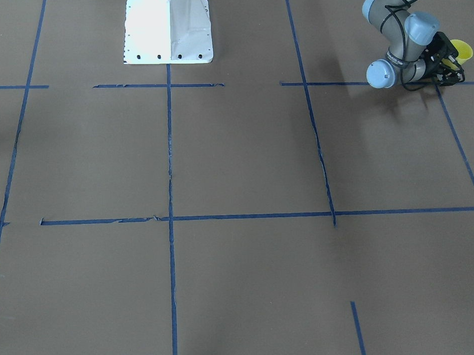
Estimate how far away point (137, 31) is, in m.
1.05
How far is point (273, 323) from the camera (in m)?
0.75
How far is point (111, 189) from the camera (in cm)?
85.4
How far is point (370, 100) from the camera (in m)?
1.01
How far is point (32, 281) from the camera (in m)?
0.76
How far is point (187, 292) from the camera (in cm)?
77.1
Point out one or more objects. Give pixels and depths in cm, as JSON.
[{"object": "yellow plastic cup", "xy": [466, 53], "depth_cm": 95.3}]
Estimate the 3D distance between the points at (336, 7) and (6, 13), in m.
1.07
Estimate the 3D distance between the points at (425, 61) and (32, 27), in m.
1.13
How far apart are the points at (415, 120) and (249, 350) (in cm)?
77.1
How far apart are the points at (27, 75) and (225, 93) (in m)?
0.56
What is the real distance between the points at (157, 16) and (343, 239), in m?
0.76
